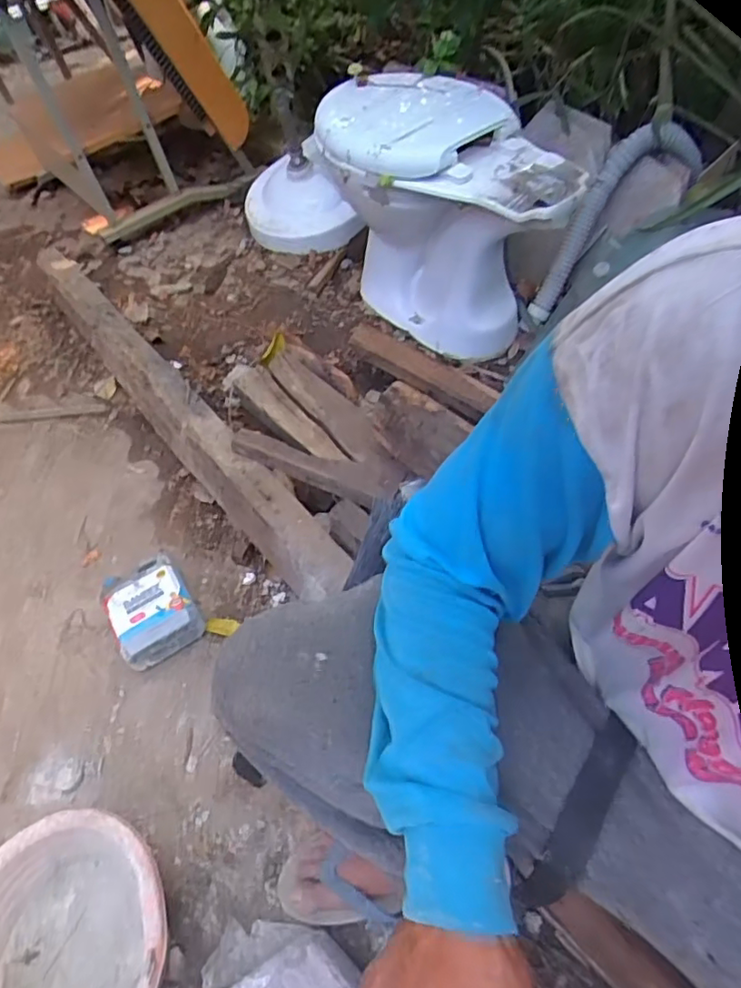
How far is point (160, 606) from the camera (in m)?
0.930
